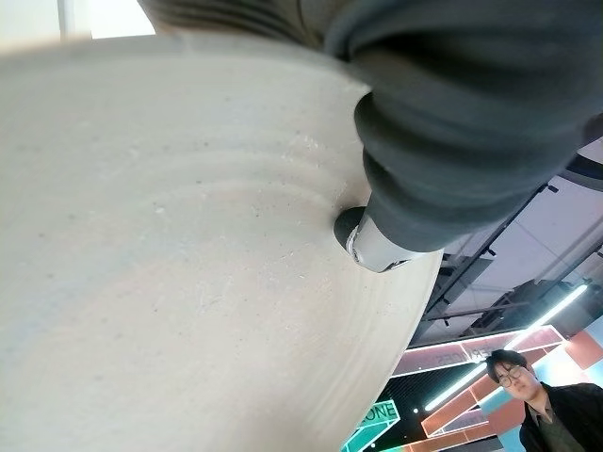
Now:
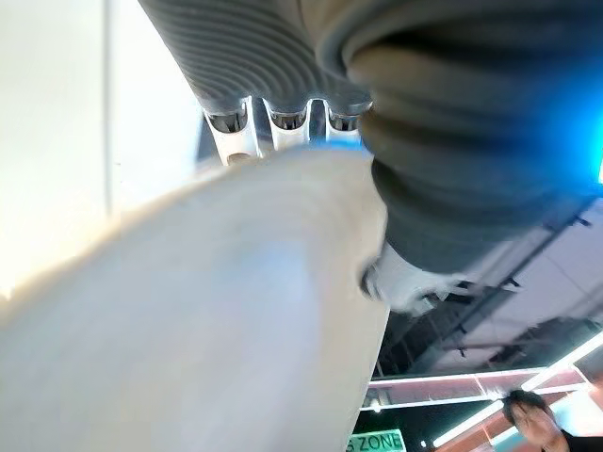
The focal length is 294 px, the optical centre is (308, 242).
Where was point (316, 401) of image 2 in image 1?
[331, 361]
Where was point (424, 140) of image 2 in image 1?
on the gripper
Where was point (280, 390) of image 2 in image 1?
[300, 353]
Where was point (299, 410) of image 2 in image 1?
[317, 369]
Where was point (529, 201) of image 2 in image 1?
on the gripper
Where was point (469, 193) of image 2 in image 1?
on the gripper
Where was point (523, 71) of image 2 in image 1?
on the gripper
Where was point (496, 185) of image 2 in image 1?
on the gripper
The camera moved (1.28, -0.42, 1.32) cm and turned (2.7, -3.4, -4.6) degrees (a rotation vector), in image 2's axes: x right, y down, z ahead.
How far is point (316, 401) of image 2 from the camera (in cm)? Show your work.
Match in image 1: (331, 361)
Lens distortion: small
Without the rotation = (331, 361) rotated by (-2.7, 3.4, 4.6) degrees = (339, 380)
Parallax in x = 339 - 316 = 23 px
Pixels from centre = 339 - 308 = 31 px
Depth = (focal length × move right - pixels from centre × move ahead) / parallax = (294 × 1.28 - 31 × 1.32) / 23 = (376.32 - 40.92) / 23 = 335.4 / 23 = 14.6 cm
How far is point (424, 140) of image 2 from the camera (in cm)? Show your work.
Match in image 1: it moves with the camera, so can't triangulate
Depth ≈ 6.3 cm
